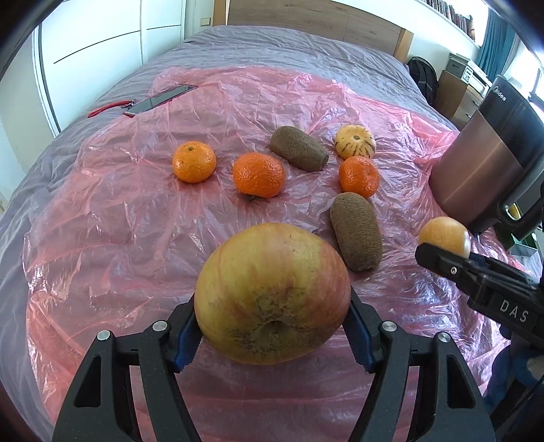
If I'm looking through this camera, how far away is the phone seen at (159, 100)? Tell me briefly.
Approximately 31.1 centimeters.

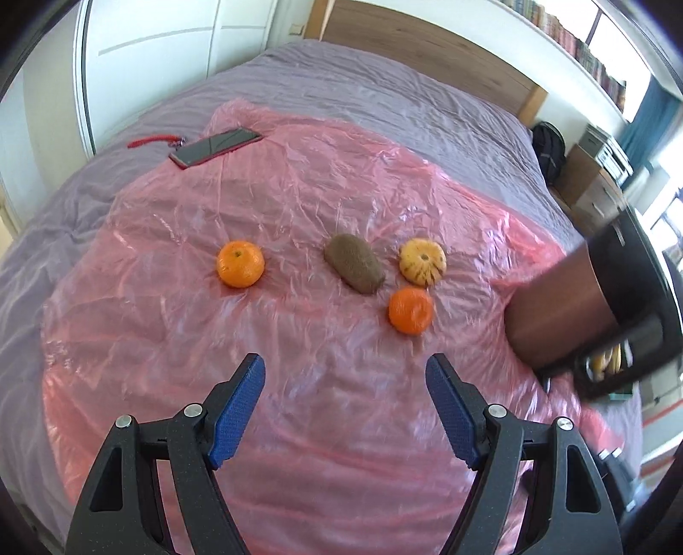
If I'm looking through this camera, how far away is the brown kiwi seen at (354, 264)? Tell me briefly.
Approximately 25.5 centimeters.

